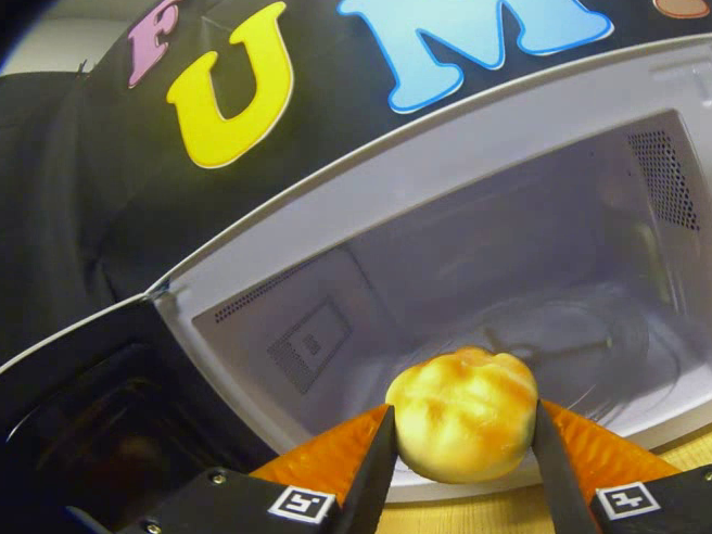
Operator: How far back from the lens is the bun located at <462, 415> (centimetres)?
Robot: 11.6 cm.
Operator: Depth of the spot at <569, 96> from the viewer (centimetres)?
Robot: 9.6 cm.
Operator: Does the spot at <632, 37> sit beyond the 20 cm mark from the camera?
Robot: Yes.
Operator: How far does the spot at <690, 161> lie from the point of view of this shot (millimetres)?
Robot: 90 mm.
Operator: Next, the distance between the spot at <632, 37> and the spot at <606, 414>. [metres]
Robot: 0.542 m.
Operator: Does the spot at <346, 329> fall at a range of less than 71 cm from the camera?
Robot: Yes.
